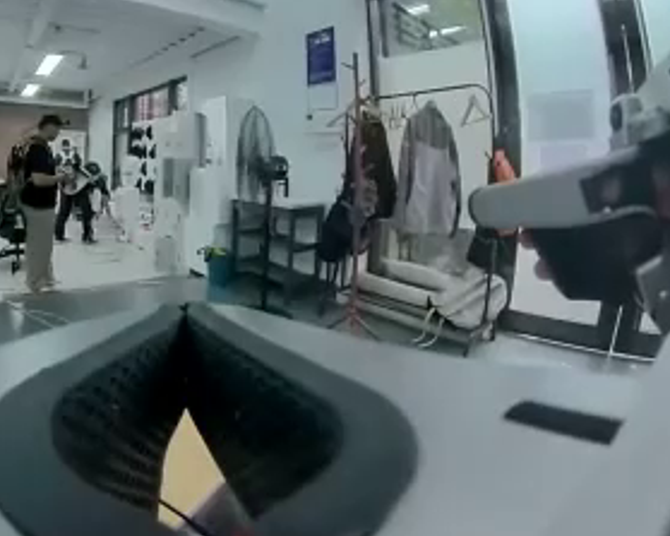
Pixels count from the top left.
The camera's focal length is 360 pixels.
How far away from the viewer does the spot at pixel (193,188) sit, in m? Digits only.
=> 3.20
The spot at pixel (450,70) and the spot at pixel (56,272): which one is nearer to the camera?
=> spot at pixel (450,70)
Between the spot at pixel (140,32) and the spot at pixel (450,70), what's the distance, in m? Digits only.
=> 3.29
How far does the camera sit from the spot at pixel (140,32), in m? Digits only.
=> 3.05
